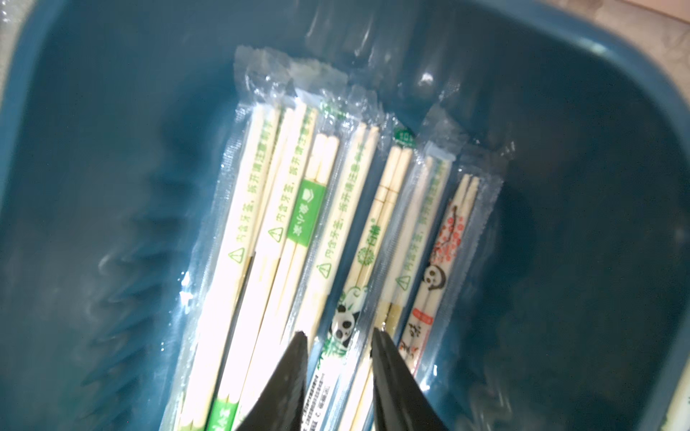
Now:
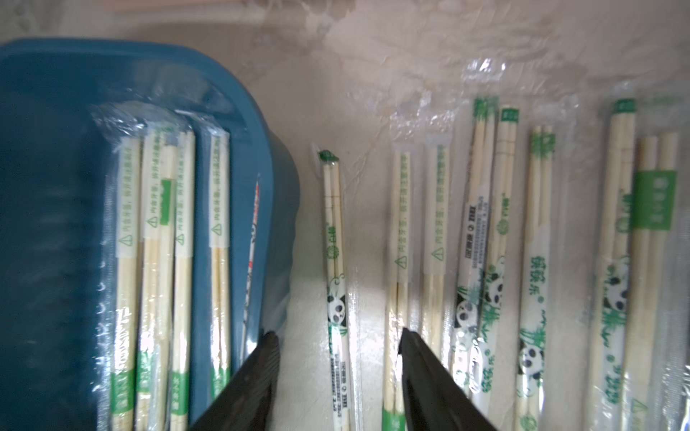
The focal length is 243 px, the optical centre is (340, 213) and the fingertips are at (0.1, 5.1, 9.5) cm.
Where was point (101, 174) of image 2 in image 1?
[207, 147]
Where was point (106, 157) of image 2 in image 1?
[221, 126]
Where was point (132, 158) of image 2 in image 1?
[268, 139]
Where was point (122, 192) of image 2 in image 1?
[244, 185]
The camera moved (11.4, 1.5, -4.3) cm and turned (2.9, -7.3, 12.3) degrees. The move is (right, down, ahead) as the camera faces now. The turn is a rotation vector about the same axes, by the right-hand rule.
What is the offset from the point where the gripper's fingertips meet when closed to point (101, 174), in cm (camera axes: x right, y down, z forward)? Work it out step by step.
In image 1: (207, 147)
Lens distortion: small
With the camera's turn undone = (207, 147) rotated by (-2.9, 7.3, -12.3) degrees = (237, 188)
Parallax in x = 237 - 101 = 136 px
Pixels from centre = 237 - 340 = -103 px
Depth = (focal length · move right - pixels from centre · move ahead) / parallax = (243 · 11.4 - (-103) · (-4.3)) / 136 = (2770.2 - 442.9) / 136 = 2327.3 / 136 = 17.1 cm
Right of the camera ≈ -16.9 cm
Down from the camera ≈ -2.6 cm
Offset = (right, down, depth) - fingertips = (-16.9, -2.6, 17.1) - (0.1, 5.1, 9.5) = (-17.0, -7.7, 7.6) cm
Would closing now pinch that exact spot? no
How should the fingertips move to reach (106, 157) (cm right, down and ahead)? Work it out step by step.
In image 1: (221, 126)
Lens distortion: small
With the camera's turn undone = (221, 126) rotated by (-2.9, 7.3, -12.3) degrees = (245, 166)
Parallax in x = 245 - 106 = 139 px
Pixels from centre = 245 - 340 = -95 px
Depth = (focal length · move right - pixels from centre · move ahead) / parallax = (243 · 11.4 - (-95) · (-4.3)) / 139 = (2770.2 - 408.5) / 139 = 2361.7 / 139 = 17.0 cm
Right of the camera ≈ -16.4 cm
Down from the camera ≈ -3.7 cm
Offset = (right, down, depth) - fingertips = (-16.4, -3.7, 17.0) - (0.1, 5.1, 9.5) = (-16.5, -8.8, 7.5) cm
Would closing now pinch that exact spot? no
